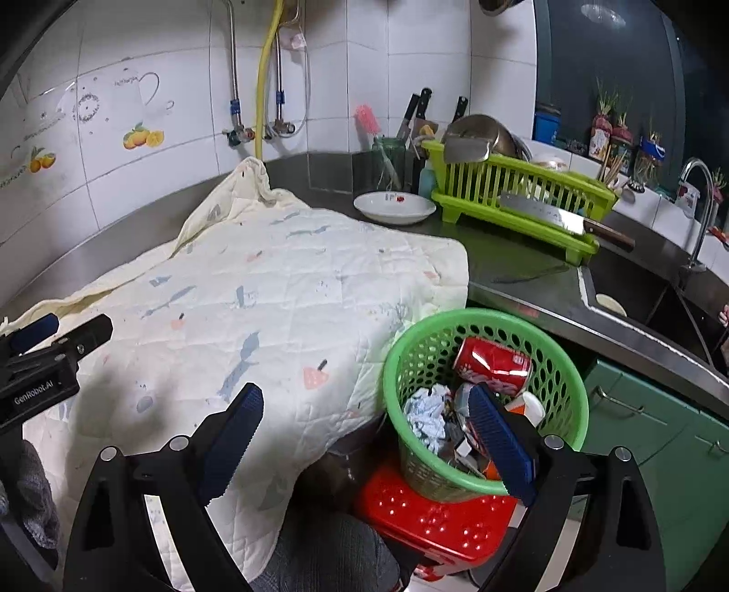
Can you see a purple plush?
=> nope
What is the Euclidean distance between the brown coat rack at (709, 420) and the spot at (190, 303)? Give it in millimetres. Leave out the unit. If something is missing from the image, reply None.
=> None
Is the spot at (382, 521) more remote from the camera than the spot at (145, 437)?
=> yep
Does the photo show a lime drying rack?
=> yep
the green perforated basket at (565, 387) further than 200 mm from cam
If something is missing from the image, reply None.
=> yep
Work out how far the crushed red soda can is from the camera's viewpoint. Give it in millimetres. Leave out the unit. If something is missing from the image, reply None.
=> 349
